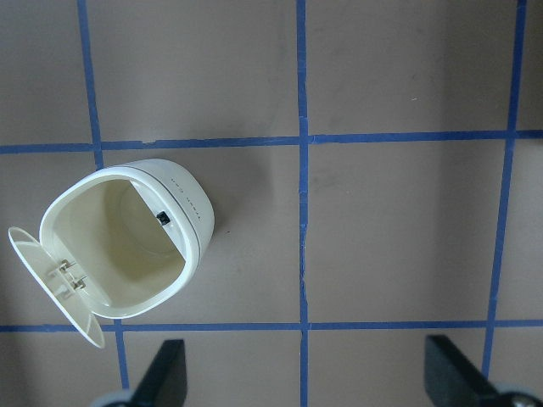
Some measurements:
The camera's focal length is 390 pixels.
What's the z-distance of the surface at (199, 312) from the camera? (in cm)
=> 50.4 centimeters
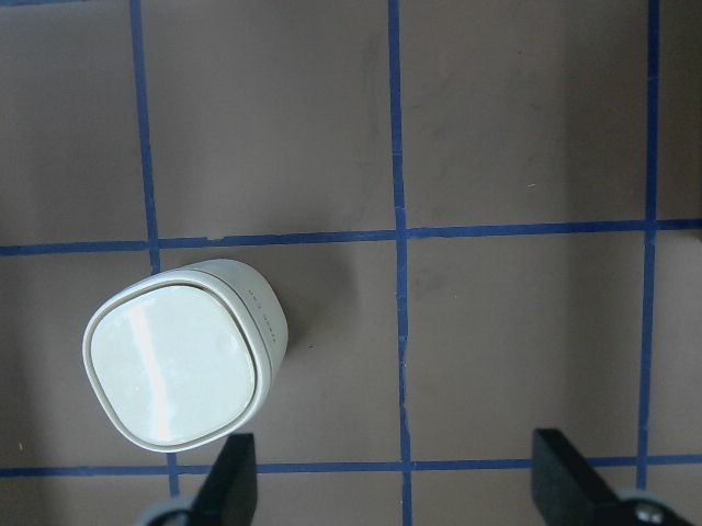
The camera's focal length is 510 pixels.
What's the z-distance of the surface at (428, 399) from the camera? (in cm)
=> 50.6 centimeters
